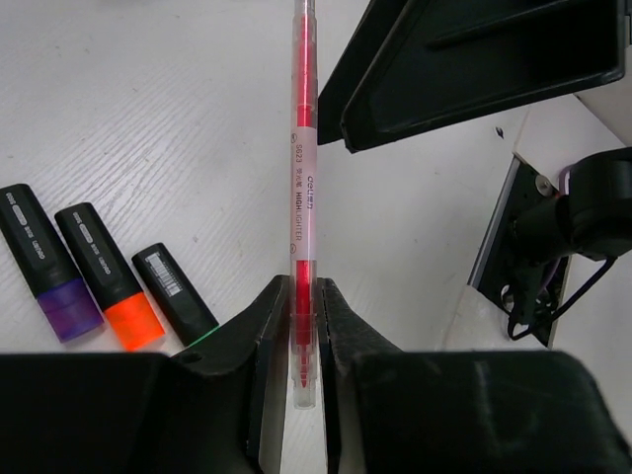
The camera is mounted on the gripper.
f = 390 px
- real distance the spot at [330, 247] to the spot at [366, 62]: 20.3 centimeters.
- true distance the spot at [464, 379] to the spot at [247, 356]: 4.8 centimeters.
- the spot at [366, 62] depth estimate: 15.5 centimeters.
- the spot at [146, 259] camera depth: 26.6 centimeters.
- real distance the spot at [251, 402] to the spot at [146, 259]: 22.6 centimeters.
